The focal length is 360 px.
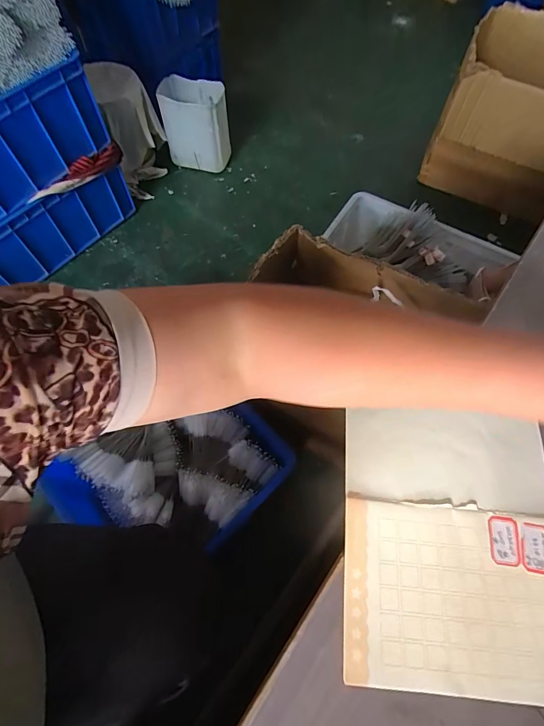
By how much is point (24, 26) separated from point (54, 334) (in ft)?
3.377

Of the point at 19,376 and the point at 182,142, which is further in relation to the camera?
the point at 182,142

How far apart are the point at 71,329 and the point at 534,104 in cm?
141.6

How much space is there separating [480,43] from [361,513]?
168.2 centimetres

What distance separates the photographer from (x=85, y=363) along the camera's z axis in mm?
180

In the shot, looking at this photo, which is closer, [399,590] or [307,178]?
[399,590]

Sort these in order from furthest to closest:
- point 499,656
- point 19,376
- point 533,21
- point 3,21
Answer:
1. point 533,21
2. point 3,21
3. point 499,656
4. point 19,376

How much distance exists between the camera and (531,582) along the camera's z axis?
287mm

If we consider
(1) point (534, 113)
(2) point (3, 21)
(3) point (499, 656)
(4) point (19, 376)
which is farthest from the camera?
(1) point (534, 113)

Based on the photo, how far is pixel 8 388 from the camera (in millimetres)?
162

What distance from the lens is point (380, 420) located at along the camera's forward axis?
13.61 inches

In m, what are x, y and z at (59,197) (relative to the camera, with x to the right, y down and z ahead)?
(-0.616, -0.478, 1.061)

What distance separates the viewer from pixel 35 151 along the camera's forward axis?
969 millimetres

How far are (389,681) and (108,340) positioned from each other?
0.998 feet

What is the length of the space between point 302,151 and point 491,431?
1530 millimetres

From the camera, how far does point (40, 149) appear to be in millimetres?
971

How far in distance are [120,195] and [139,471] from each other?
982mm

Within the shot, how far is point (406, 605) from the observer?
11.06 inches

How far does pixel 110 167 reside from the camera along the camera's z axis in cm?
112.6

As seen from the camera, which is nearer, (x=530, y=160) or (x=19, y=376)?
(x=19, y=376)

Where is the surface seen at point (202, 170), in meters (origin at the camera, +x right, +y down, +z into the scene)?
(-0.273, -0.762, 1.443)

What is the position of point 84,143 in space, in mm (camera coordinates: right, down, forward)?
(-530, -621, 1036)

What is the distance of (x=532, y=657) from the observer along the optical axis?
266 millimetres
